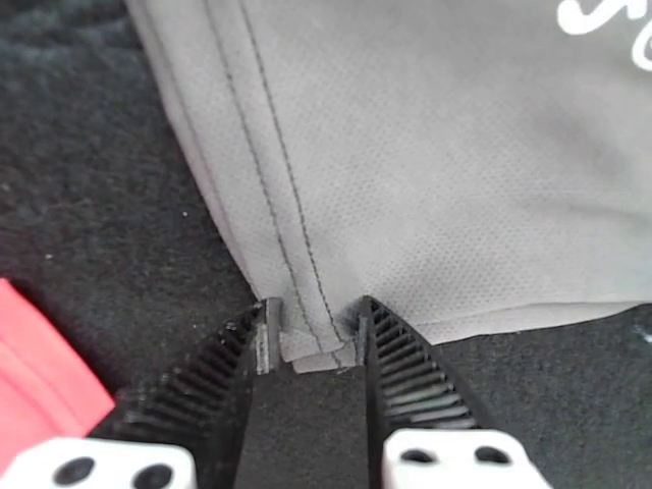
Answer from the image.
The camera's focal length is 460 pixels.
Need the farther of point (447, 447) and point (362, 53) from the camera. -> point (362, 53)
